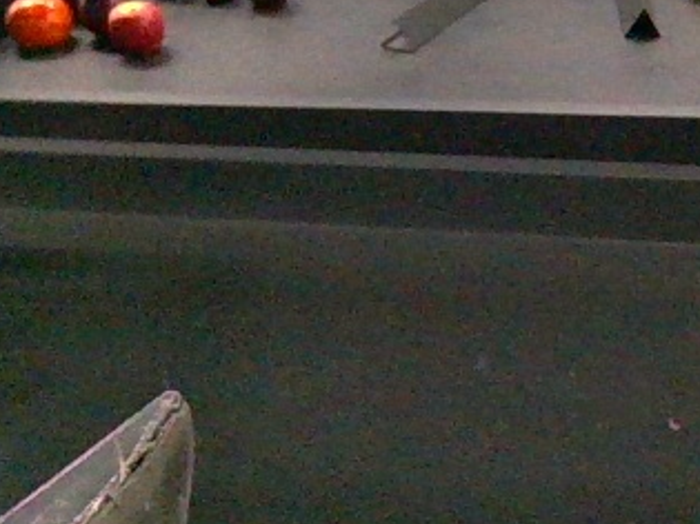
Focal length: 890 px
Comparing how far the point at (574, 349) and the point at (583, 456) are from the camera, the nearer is the point at (583, 456).
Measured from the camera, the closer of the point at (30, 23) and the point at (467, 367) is the point at (467, 367).
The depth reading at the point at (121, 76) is 121 centimetres.
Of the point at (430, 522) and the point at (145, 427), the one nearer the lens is the point at (145, 427).
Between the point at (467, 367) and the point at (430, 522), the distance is 15 centimetres.
